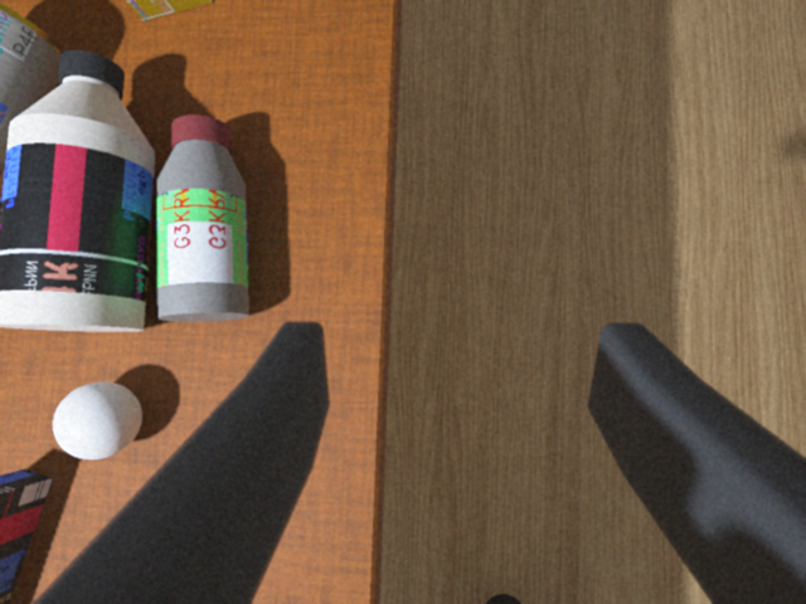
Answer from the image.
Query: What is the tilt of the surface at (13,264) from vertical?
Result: ~80°.
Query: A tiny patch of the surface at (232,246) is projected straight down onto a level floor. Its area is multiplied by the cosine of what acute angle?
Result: ~65°.
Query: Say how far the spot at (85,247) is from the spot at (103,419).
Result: ~3.4 inches.
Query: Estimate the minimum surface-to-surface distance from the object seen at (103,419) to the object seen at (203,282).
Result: ~1.7 inches.
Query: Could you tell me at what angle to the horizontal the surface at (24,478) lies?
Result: ~90°.
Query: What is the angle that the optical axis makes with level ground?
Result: ~82°.
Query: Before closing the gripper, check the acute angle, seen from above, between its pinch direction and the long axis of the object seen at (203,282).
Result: ~86°.
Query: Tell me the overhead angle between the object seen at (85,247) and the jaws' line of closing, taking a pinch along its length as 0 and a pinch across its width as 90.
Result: ~90°.
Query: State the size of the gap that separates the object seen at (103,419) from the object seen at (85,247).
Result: ~1.1 inches.
